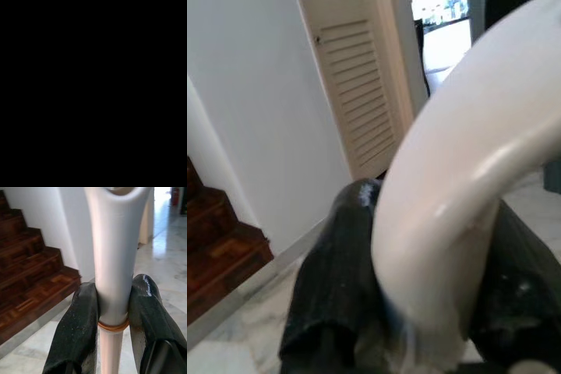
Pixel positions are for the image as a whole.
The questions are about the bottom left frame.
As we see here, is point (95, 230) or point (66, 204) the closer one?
point (95, 230)

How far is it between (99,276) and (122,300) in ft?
0.061

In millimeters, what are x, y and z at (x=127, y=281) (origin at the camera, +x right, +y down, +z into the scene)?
(17, 0, 79)

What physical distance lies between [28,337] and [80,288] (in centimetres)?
107.6

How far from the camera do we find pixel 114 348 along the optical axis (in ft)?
0.396

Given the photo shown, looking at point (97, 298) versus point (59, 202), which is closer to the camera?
point (97, 298)

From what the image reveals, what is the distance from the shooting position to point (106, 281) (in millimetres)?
79

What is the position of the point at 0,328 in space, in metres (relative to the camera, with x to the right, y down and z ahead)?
(-0.518, 0.271, 0.909)

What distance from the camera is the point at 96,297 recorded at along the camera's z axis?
0.086 metres

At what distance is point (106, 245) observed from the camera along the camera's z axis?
0.225 ft

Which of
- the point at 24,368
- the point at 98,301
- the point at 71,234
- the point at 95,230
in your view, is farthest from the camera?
the point at 71,234

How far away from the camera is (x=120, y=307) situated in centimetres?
8.8

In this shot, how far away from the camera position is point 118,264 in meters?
0.072

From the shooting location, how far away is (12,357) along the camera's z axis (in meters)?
0.932

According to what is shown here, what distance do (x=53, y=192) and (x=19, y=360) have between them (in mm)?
968

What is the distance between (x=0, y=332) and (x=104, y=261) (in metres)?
1.013

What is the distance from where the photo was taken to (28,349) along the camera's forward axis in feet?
3.146
